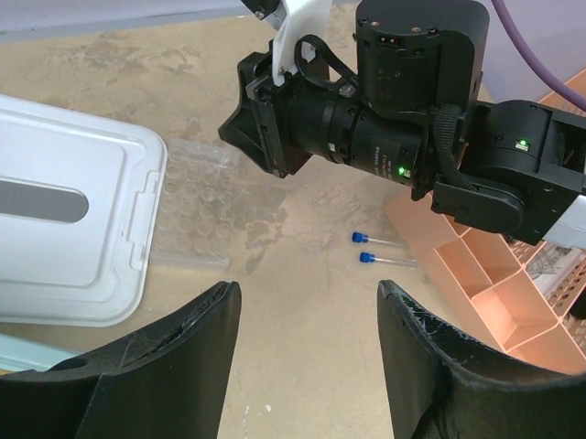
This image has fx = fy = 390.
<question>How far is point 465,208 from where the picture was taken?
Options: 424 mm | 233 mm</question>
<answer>233 mm</answer>
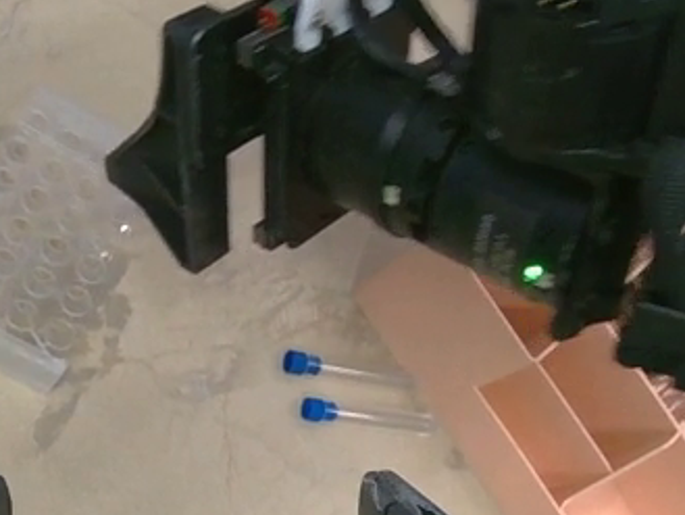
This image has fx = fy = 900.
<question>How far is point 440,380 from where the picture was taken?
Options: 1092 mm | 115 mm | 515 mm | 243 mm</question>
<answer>515 mm</answer>
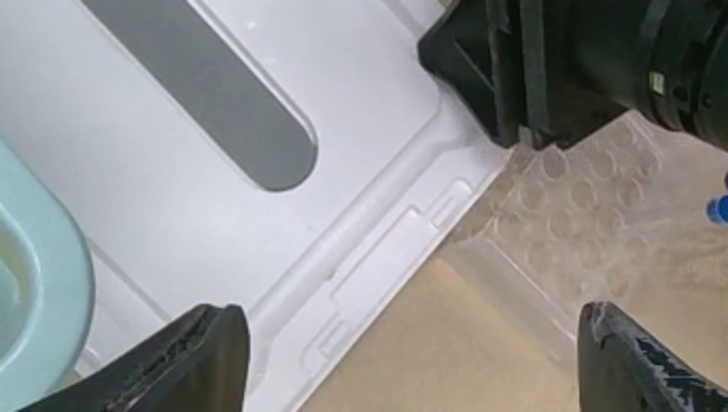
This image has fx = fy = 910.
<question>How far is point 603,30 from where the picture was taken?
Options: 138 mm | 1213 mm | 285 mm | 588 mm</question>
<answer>285 mm</answer>
